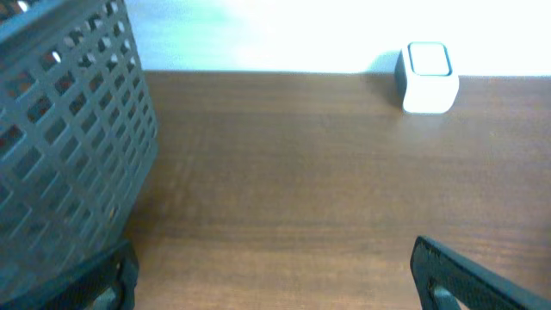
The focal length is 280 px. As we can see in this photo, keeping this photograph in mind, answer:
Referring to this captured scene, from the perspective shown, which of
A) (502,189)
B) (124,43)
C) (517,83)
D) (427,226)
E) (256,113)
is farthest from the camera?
(517,83)

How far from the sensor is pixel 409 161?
449mm

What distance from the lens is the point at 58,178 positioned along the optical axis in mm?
237

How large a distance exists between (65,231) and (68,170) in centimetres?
5.5

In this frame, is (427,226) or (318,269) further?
(427,226)

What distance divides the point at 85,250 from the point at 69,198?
0.065 meters

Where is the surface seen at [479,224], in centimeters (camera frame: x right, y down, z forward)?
(27.1, 9.2, 37.0)

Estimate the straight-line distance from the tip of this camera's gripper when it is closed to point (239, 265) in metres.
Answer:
0.267

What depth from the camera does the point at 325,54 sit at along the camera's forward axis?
61.6cm

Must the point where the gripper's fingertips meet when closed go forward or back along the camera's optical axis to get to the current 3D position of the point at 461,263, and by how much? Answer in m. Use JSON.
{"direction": "back", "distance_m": 0.021}

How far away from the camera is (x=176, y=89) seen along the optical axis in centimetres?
60.4

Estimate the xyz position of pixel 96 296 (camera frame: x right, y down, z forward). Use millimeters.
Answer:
(-50, 39, 76)

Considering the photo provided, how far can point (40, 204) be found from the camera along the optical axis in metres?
0.219

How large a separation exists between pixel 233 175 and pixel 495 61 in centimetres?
60.9

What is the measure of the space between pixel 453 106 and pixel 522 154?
14.2 cm

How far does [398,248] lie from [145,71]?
2.118ft

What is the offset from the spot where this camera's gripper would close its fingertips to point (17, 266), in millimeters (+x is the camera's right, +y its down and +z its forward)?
(-189, 48, 108)

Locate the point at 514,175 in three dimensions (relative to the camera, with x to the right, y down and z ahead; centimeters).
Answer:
(36.5, 3.0, 42.5)

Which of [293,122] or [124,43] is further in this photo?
[293,122]

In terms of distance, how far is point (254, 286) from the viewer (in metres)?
0.322

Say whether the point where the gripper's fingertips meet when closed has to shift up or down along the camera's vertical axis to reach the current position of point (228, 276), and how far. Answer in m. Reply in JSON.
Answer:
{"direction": "down", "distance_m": 0.110}

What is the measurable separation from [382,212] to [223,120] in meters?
0.319

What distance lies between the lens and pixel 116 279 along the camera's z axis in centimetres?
8.5

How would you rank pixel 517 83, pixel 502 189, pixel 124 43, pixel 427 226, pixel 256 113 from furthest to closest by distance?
pixel 517 83 → pixel 256 113 → pixel 502 189 → pixel 427 226 → pixel 124 43

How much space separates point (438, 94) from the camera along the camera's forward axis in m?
0.500

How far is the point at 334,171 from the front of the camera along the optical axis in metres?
0.437

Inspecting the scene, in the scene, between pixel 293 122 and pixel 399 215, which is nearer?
pixel 399 215
